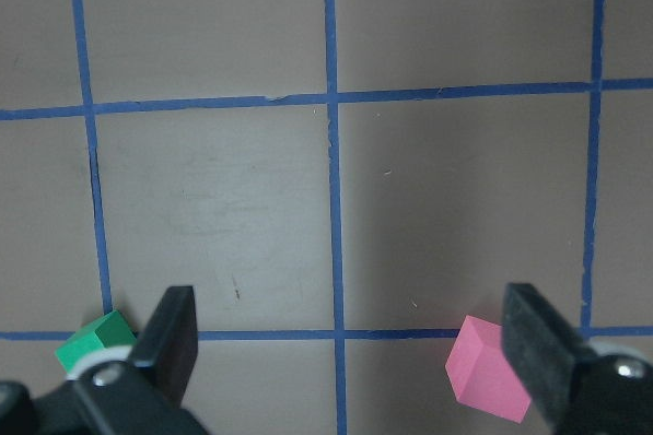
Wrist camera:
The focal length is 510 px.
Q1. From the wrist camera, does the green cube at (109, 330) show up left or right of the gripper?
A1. Left, that's it.

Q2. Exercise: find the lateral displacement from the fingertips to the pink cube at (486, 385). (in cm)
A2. Probably 13.6 cm right.

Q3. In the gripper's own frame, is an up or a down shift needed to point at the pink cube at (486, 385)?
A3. The gripper should go down.

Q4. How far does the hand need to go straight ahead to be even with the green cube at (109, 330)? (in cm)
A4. 31.0 cm.

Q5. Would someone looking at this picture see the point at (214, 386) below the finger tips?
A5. Yes.

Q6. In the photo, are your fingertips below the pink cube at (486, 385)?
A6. No.

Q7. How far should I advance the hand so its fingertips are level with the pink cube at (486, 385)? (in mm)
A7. 257 mm in the pointing direction.

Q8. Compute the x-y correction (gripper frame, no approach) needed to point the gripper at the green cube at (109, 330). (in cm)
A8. You'd move 21.9 cm left and 18.8 cm down.

